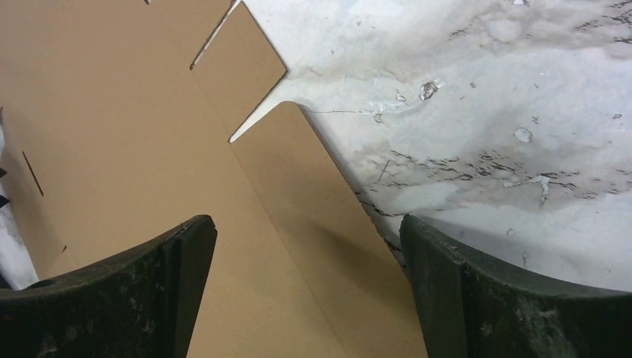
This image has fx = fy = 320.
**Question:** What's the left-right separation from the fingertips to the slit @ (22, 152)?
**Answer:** 34.4 cm to the left

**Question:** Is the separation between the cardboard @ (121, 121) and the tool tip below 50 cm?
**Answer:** yes

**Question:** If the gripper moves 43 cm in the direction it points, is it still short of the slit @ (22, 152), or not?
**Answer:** no

